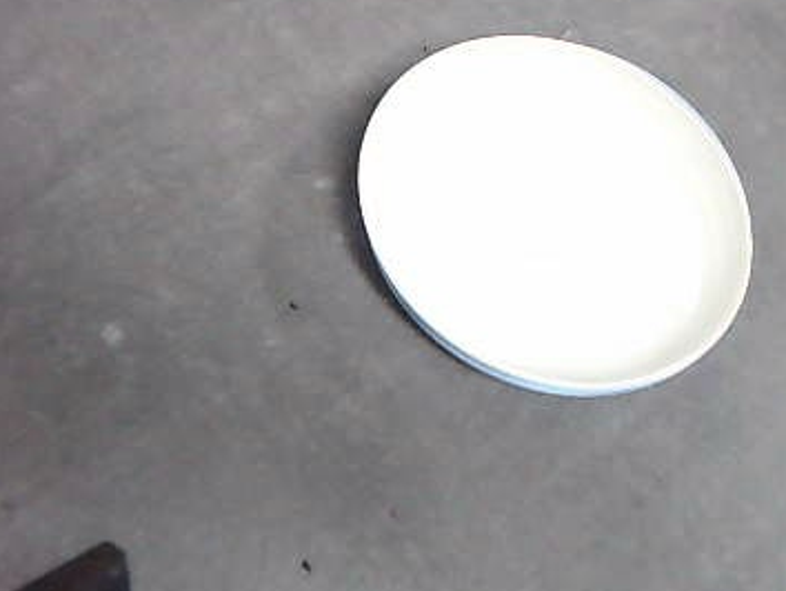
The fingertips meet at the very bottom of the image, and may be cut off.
For the fingertips to be even with the white plate seen at (x=556, y=209), the arm must advance forty centimetres.
To reach the white plate seen at (x=556, y=209), the hand has to go right.
